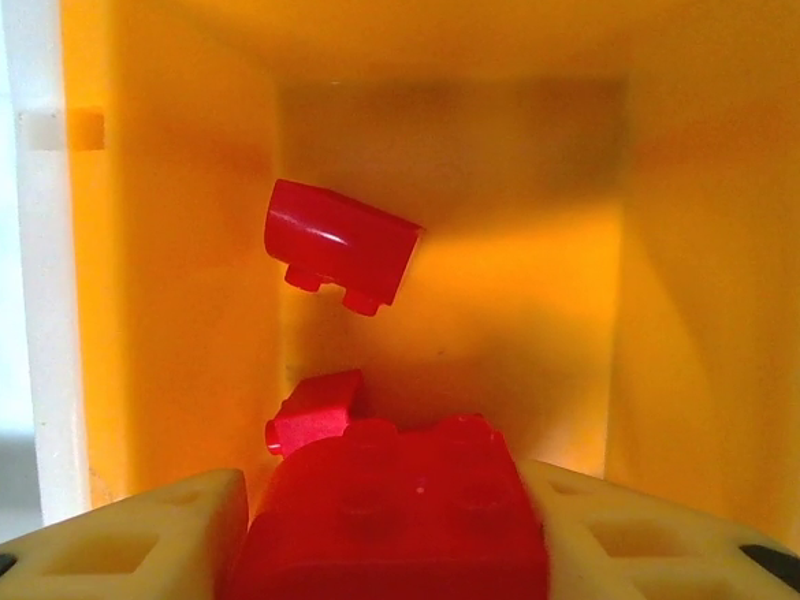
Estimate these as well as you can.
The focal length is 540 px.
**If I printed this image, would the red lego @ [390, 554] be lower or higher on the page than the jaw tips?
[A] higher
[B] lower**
[B]

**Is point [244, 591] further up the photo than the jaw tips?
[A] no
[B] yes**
[A]

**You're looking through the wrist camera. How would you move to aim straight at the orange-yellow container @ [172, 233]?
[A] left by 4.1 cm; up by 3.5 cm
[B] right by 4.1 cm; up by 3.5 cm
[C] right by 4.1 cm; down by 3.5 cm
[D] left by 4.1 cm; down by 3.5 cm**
[A]

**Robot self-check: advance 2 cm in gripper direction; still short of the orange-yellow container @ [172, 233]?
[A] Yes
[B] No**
[A]

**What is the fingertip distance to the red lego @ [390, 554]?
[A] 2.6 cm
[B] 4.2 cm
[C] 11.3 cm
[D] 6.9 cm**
[A]

